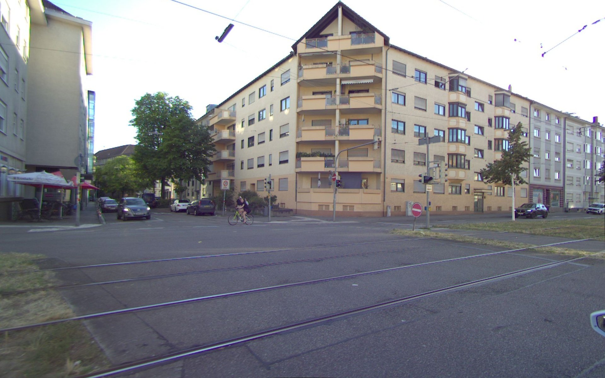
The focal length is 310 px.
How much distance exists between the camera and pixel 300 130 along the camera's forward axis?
28911 mm

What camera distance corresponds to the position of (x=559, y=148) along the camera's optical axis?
5142cm

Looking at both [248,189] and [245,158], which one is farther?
[245,158]

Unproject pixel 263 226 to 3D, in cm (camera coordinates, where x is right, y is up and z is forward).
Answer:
(-216, -178, 1639)

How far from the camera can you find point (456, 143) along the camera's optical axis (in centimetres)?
3448

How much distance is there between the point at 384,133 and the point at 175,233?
22.6m

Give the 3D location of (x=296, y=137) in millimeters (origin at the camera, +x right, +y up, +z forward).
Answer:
(-818, 4893, 29467)

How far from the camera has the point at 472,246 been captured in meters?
9.57

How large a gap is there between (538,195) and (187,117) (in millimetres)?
52550

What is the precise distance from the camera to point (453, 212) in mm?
33657

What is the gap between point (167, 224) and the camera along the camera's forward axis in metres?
17.0

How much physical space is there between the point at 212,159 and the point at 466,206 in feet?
117

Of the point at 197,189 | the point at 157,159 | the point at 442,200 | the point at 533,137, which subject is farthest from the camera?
the point at 197,189

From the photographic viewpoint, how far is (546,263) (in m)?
7.11

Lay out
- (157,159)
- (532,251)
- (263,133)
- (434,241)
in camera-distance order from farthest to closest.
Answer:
(157,159) → (263,133) → (434,241) → (532,251)

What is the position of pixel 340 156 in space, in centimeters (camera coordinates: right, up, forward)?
(345, 331, 3031)

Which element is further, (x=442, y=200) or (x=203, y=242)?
(x=442, y=200)

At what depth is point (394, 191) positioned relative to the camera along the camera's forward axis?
30.3 meters

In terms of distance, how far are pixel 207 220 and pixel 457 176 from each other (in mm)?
27674

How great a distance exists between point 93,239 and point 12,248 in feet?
6.93

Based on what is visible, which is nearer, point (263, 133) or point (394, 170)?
point (394, 170)

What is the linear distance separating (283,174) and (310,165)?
501 centimetres

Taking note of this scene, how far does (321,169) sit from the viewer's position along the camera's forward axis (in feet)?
94.9
